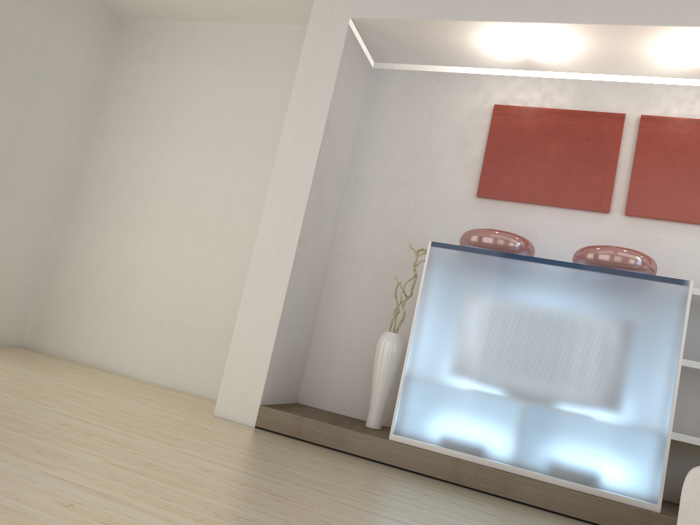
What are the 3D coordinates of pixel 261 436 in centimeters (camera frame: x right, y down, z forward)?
(-60, 118, 410)

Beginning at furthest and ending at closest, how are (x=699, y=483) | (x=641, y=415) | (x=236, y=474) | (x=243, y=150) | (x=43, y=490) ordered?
(x=243, y=150) → (x=641, y=415) → (x=236, y=474) → (x=699, y=483) → (x=43, y=490)

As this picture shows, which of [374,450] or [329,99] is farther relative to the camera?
[329,99]

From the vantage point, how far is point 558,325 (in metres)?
3.91

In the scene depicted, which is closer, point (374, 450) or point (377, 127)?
point (374, 450)

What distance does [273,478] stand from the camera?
3024 millimetres

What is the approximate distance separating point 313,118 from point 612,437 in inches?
121

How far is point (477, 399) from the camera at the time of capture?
3.97m

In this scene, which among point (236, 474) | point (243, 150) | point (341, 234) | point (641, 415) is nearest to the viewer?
point (236, 474)

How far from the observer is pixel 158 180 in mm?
5956

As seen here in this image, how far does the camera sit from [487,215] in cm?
488

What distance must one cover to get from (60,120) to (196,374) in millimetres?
2926

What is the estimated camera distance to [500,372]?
13.0 ft

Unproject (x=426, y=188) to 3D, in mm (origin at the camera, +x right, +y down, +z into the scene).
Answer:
(639, -621, 5078)

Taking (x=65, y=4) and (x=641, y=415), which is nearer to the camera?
(x=641, y=415)

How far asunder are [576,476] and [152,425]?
260 centimetres

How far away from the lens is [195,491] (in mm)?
2523

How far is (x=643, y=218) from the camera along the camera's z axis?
4.51 meters

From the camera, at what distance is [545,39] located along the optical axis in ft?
14.8

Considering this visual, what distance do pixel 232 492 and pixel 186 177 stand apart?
3.86m

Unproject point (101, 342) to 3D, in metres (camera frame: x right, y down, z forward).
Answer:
(-2.38, 0.77, 5.79)

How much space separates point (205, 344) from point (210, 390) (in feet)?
1.34

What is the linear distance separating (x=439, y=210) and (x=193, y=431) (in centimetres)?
258
